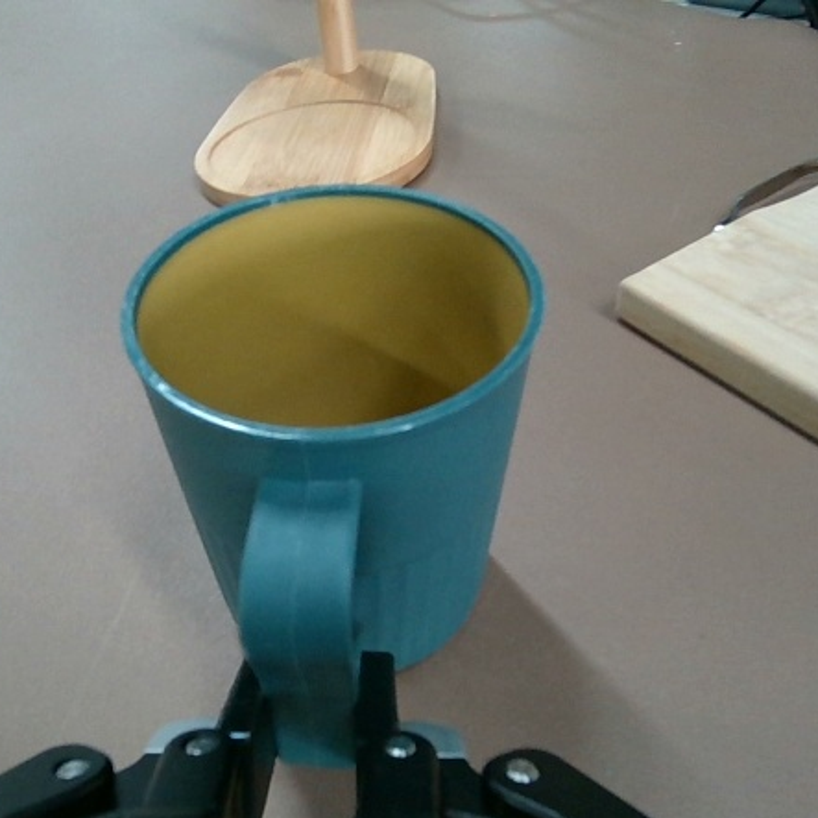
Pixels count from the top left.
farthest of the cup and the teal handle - The cup
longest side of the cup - 117 mm
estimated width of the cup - 70 mm
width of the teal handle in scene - 18 mm
